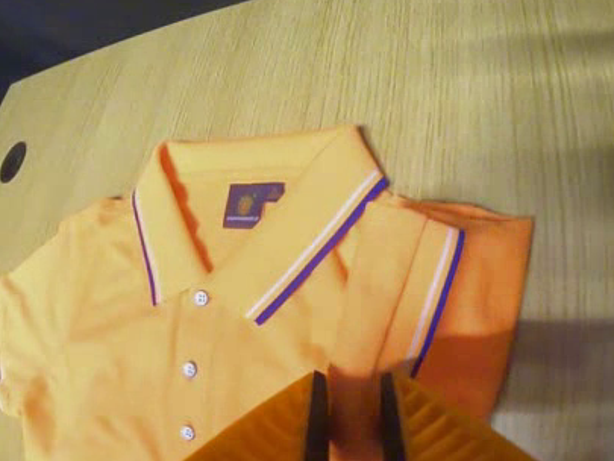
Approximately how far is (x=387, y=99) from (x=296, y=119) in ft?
0.186

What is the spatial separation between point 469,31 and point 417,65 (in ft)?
0.125

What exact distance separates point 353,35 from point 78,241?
0.248 meters

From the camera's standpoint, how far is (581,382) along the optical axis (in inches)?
6.30

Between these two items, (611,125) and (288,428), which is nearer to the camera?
(288,428)

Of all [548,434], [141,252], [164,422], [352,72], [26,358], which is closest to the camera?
[548,434]

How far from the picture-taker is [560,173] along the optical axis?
19.0cm

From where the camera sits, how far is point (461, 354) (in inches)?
7.10

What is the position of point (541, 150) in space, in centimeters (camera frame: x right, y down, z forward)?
(10.5, -3.9, 19.7)

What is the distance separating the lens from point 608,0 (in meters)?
0.197

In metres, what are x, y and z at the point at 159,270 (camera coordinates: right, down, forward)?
(-0.086, 0.028, 0.276)

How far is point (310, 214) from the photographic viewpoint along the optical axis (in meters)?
0.233

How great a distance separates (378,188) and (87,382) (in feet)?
0.739

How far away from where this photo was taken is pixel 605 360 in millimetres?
158

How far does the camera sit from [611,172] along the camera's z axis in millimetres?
178

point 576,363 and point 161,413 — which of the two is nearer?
point 576,363

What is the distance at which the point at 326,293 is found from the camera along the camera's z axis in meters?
0.218
